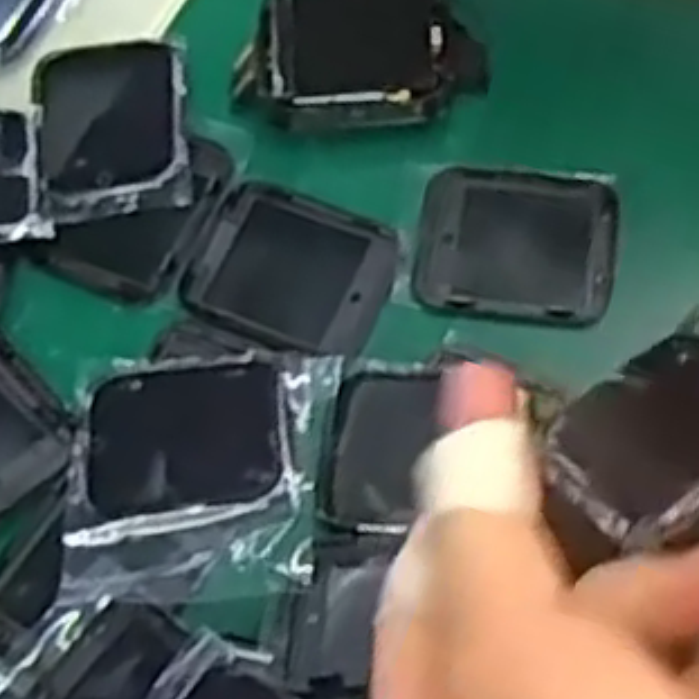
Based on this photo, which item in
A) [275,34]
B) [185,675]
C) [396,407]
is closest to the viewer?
[185,675]

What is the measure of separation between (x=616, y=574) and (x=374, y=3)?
0.466 feet

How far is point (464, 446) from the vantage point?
0.556 feet

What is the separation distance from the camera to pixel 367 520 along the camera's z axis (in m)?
0.248

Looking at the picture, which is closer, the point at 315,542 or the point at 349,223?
the point at 315,542

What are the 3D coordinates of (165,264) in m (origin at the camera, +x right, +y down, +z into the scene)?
(-0.037, -0.018, 0.276)

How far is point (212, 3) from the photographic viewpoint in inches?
11.89

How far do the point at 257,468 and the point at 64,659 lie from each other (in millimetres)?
47

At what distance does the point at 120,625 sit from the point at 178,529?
0.064 ft

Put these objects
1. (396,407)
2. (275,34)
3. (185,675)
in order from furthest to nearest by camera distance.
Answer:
(275,34)
(396,407)
(185,675)

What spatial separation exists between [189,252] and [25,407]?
0.045m

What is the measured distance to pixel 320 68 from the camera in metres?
0.275

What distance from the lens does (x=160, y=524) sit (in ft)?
0.813

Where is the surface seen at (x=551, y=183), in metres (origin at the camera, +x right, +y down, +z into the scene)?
(0.043, -0.035, 0.277)

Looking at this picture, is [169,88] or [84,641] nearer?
[84,641]

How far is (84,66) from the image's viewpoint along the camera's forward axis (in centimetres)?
29.4

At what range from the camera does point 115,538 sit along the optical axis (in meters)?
0.247

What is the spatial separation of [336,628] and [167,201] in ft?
0.318

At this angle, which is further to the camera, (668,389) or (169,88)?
(169,88)

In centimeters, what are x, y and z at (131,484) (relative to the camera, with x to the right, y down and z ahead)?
(-4.0, 2.5, 25.1)

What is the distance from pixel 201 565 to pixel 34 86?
4.47 inches

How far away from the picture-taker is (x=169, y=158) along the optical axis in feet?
0.925

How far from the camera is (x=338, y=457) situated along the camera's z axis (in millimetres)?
252
